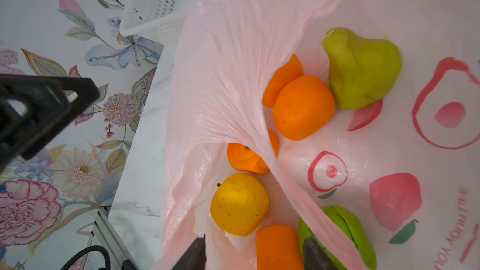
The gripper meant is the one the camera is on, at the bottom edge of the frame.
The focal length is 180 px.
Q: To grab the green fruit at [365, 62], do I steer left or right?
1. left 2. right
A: 2.
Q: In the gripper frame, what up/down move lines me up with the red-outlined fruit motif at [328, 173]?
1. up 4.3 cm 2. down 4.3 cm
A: 2.
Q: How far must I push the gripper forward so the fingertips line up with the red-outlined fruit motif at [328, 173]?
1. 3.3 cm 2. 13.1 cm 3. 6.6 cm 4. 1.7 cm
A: 2.
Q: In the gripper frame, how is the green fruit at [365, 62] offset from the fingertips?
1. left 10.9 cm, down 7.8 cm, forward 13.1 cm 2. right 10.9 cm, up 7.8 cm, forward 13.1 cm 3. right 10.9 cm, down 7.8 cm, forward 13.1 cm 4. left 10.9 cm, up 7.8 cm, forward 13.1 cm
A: 2.
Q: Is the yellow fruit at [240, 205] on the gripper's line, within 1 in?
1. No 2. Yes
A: 1.
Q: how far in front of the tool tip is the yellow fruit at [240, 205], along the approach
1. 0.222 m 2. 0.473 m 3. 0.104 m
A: 3.
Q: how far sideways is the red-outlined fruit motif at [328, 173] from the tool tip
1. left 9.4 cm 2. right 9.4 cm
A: 2.
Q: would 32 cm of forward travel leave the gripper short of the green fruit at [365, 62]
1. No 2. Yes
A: 1.
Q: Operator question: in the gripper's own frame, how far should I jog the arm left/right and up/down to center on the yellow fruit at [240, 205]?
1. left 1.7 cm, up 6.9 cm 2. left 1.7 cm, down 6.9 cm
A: 2.
